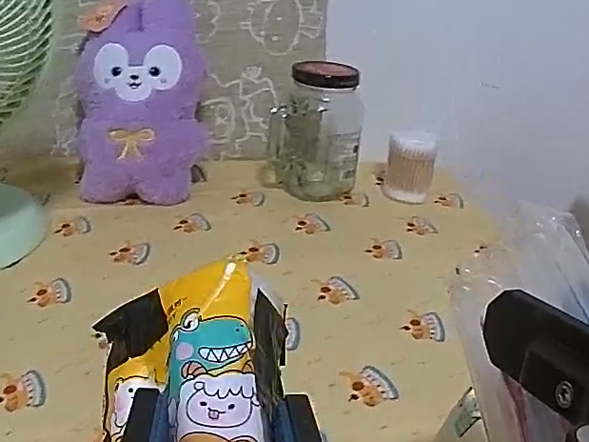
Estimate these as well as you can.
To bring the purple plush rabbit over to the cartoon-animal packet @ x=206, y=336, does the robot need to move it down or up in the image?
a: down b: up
a
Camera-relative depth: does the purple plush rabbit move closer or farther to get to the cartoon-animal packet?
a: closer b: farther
a
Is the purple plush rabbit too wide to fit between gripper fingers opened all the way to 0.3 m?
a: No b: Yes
a
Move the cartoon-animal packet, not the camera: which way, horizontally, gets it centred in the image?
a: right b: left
a
